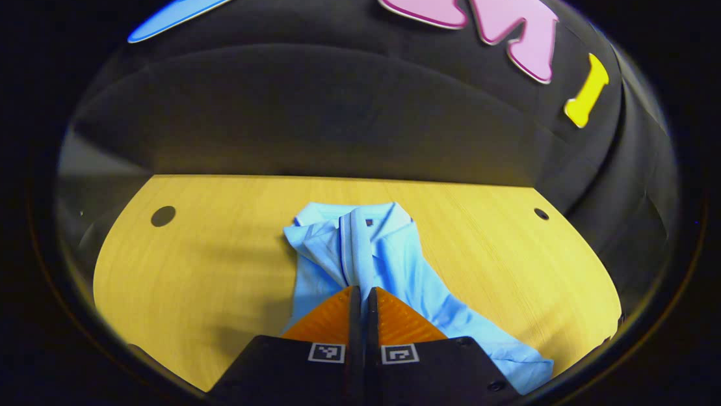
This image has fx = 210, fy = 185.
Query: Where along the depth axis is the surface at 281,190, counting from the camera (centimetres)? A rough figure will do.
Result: Approx. 31 centimetres.
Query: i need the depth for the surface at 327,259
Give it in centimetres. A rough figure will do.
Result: Approx. 20 centimetres.
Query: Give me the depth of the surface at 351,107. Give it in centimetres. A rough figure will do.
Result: Approx. 25 centimetres.
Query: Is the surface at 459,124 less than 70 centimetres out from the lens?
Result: Yes.
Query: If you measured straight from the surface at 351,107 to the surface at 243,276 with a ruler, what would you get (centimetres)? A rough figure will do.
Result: Approx. 27 centimetres.
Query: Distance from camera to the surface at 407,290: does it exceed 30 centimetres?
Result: No.
